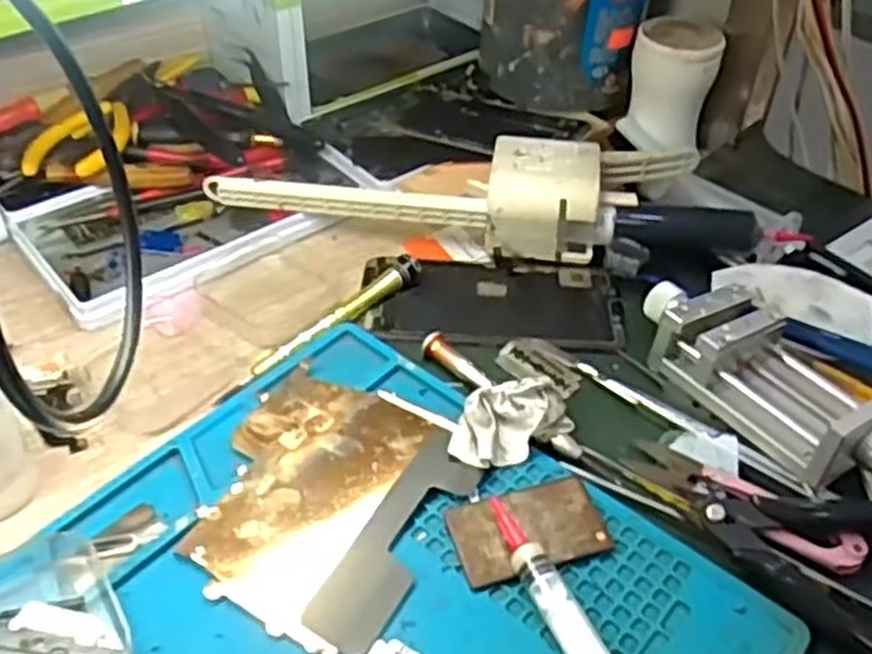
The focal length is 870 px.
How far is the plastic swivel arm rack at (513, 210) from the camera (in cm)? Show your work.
Edges: (203, 189), (696, 155)
Physical size ~ 27.5 cm
Apparent size = sqrt((696 - 203)**2 + (189 - 155)**2) = 494 px
Distance from the camera = focal length * physical size / apparent size = 870 * 27.5 / 494 = 48.4 cm
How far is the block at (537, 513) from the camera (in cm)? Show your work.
Edges: (456, 553), (598, 510)
Physical size ~ 6.0 cm
Apparent size = sqrt((598 - 456)**2 + (553 - 510)**2) = 148 px
Distance from the camera = focal length * physical size / apparent size = 870 * 6.0 / 148 = 35.3 cm
